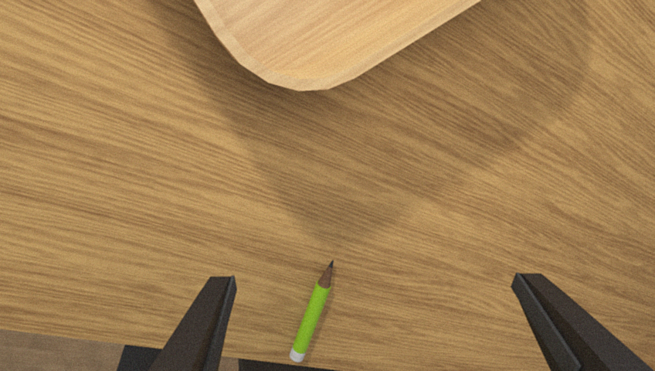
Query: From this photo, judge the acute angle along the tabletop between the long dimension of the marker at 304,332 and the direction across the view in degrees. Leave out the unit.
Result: 70
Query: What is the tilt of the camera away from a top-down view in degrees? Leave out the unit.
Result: 27
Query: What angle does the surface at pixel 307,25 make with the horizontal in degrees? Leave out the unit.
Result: 0
